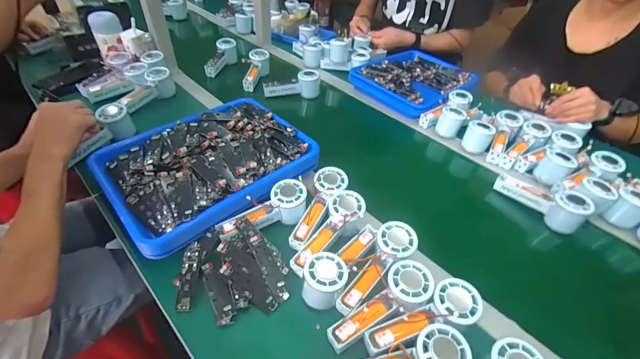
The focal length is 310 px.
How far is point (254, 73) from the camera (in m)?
0.852
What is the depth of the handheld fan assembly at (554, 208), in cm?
57.3
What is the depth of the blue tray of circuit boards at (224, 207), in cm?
54.9
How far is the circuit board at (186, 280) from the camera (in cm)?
42.9
